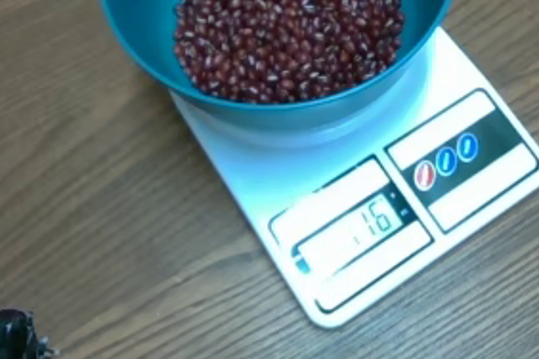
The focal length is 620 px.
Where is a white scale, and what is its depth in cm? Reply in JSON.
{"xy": [367, 191], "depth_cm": 32.8}
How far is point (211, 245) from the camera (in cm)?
33.7
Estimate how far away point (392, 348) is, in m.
0.314
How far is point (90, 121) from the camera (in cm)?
36.9
